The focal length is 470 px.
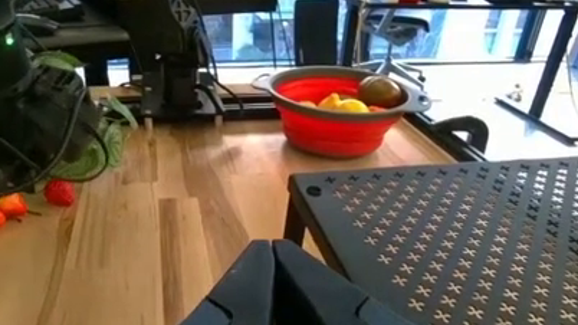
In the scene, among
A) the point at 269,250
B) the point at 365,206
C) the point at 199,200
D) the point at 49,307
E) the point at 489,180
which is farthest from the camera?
the point at 199,200

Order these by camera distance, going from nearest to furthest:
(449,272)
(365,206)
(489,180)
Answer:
1. (449,272)
2. (365,206)
3. (489,180)

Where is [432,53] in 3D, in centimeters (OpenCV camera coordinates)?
(128.5, -98.8, 445.0)

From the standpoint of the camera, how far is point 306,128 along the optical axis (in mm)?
620

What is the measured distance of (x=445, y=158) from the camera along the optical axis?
676 mm

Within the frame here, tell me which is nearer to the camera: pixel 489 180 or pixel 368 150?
pixel 489 180

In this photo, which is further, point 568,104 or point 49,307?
point 568,104

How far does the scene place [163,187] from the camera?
0.548m

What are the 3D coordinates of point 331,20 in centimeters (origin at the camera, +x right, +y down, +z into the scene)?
(30.1, -104.3, 352.0)

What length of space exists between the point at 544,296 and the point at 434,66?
4.535m

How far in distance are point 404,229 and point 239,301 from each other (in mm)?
207

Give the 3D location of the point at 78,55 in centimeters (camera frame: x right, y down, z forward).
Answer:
(-46.3, -23.7, 98.1)

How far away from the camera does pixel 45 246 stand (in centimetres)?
42.7

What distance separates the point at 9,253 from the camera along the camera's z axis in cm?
41.3

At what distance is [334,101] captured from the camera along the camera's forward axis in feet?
2.175

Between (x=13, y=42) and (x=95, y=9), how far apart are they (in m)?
0.836

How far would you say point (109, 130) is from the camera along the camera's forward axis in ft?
1.791

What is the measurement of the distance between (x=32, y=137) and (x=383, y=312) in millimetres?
417

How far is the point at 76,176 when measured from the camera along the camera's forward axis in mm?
533

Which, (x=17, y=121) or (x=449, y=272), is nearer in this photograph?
(x=449, y=272)

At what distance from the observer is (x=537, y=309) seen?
21.8 cm

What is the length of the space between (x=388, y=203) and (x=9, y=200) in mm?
390

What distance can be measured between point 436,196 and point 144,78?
63.7 centimetres
